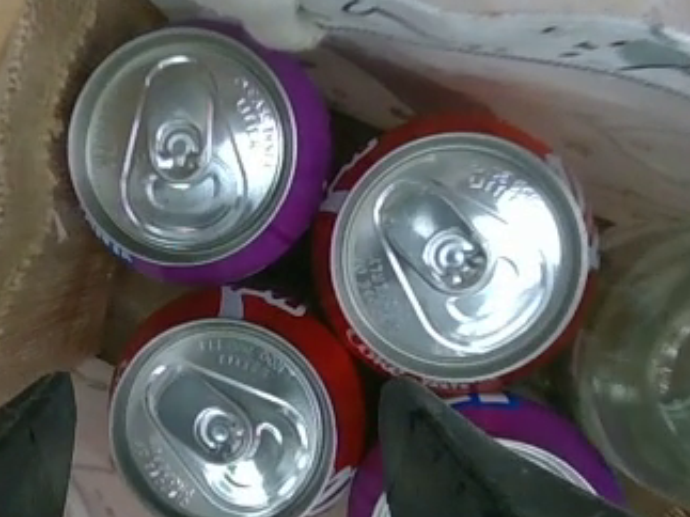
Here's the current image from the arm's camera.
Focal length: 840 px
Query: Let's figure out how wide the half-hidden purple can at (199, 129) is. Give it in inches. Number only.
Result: 2.4
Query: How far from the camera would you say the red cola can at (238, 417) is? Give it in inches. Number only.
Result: 7.6
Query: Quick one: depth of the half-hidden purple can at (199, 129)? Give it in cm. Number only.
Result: 19.0
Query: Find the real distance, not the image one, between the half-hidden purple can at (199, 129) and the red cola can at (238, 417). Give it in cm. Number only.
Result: 6.7
